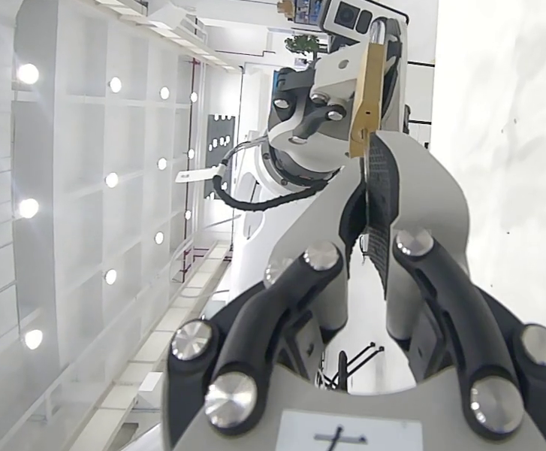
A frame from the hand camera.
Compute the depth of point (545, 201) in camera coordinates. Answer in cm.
Approximately 24.1 centimetres
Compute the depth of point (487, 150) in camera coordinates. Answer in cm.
Approximately 32.8 centimetres
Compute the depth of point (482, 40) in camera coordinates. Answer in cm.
Approximately 32.2 centimetres
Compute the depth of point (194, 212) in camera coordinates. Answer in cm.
Approximately 691.1 centimetres
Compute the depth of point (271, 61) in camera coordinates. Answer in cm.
Approximately 608.1 centimetres
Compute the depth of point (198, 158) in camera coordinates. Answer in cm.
Approximately 670.7 centimetres
